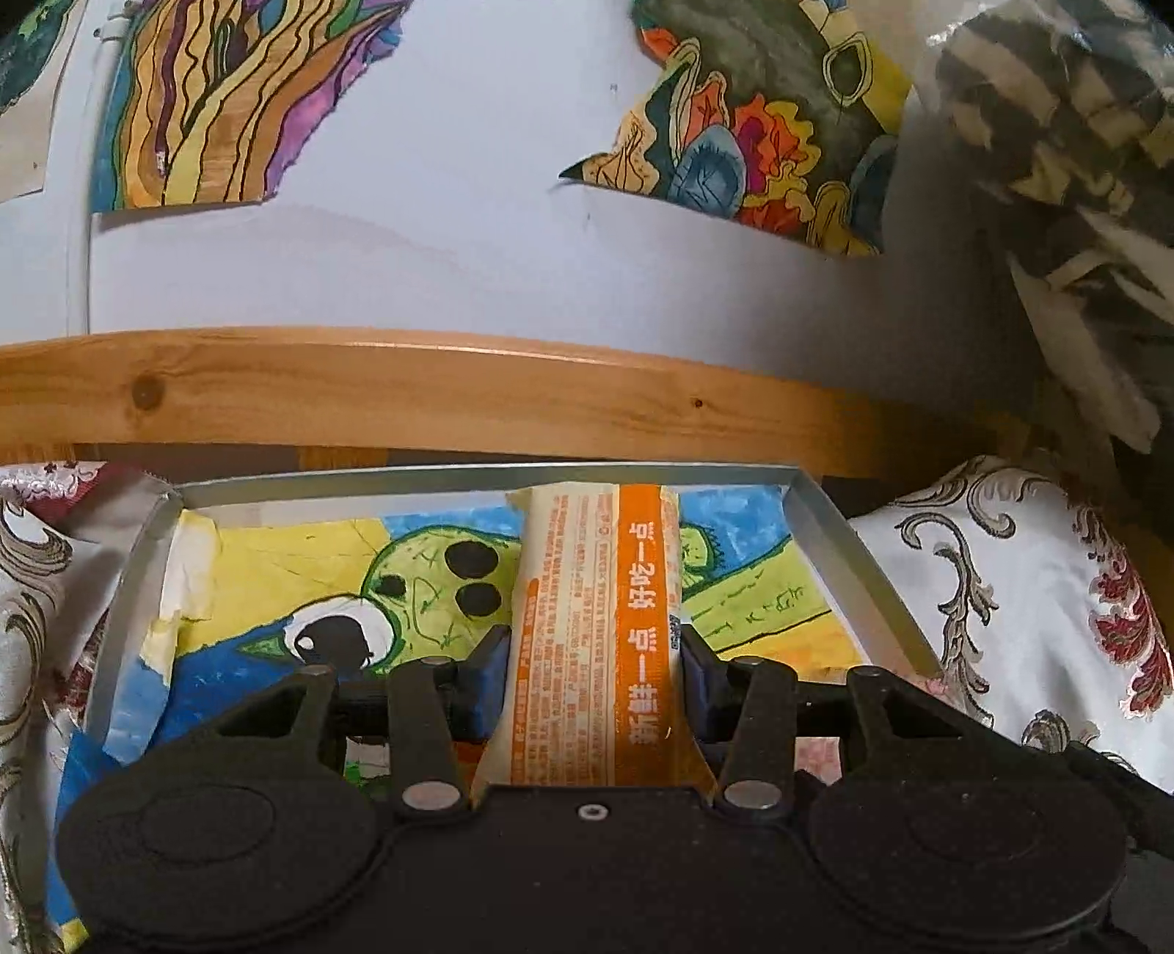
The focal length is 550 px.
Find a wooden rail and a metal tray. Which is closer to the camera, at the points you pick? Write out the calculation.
Wooden rail: at (441, 390), depth ≈ 24.5 cm
Metal tray: at (844, 544), depth ≈ 27.4 cm
Comparison: 24.5 < 27.4
Answer: wooden rail
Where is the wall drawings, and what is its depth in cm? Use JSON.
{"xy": [221, 103], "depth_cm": 18.7}
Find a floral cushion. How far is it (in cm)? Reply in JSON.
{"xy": [1028, 588], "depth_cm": 22.3}
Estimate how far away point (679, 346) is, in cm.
34.1
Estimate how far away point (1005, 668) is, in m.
0.209
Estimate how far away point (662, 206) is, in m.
0.294
